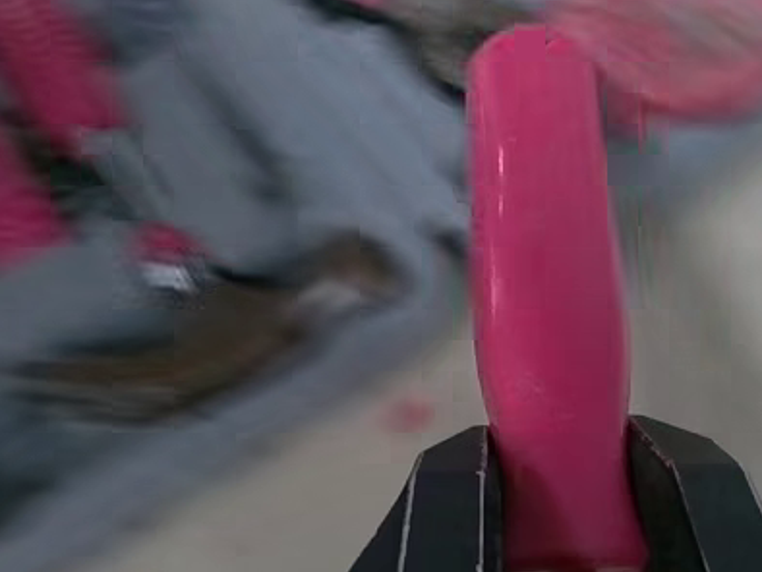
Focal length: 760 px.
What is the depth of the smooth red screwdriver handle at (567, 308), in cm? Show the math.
True span ≈ 1.9 cm
Edges: (475, 316), (623, 304)
Span in the image = sqrt((623 - 475)^2 + (316 - 304)^2) = 148 px
Distance = focal length * true span / span in the image = 760 * 1.9 / 148 = 9.8 cm
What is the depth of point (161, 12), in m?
0.193
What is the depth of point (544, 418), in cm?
9.0
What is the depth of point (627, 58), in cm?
18.0
